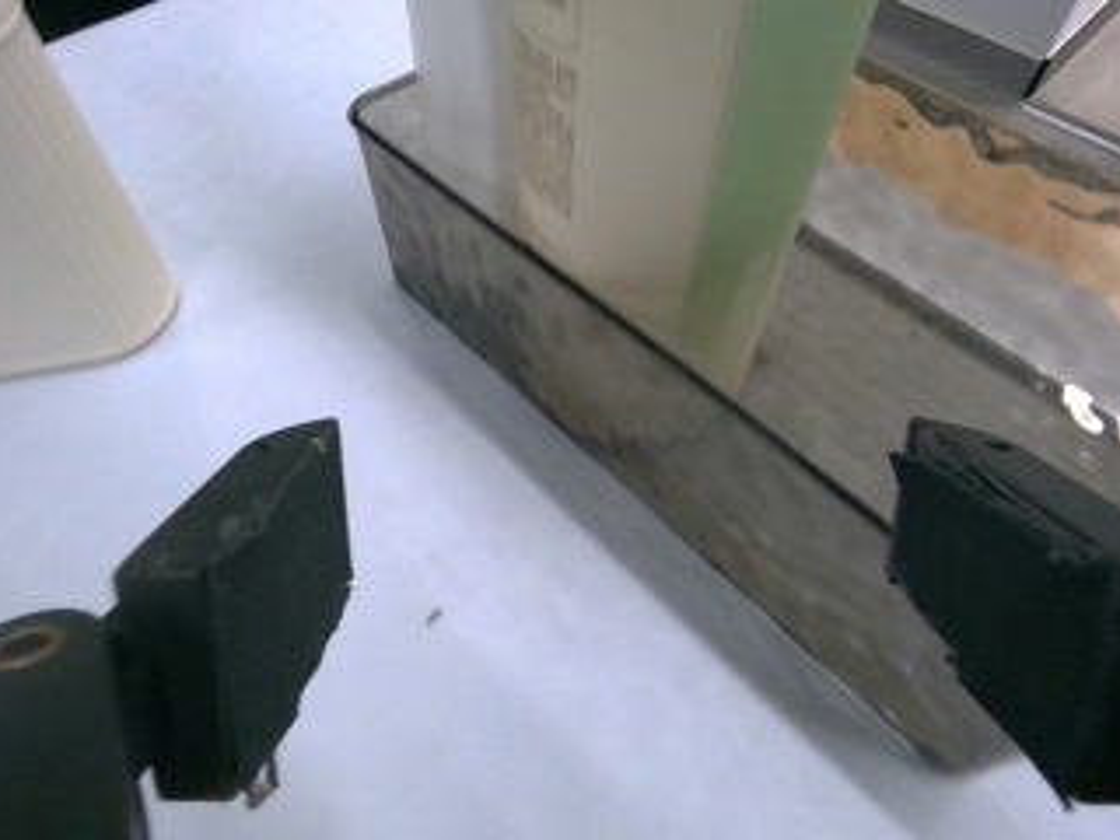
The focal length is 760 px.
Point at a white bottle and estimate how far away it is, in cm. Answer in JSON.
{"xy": [677, 92], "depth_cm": 15.0}
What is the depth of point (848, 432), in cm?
26.4
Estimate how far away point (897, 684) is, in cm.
19.2
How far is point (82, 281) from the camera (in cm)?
25.7
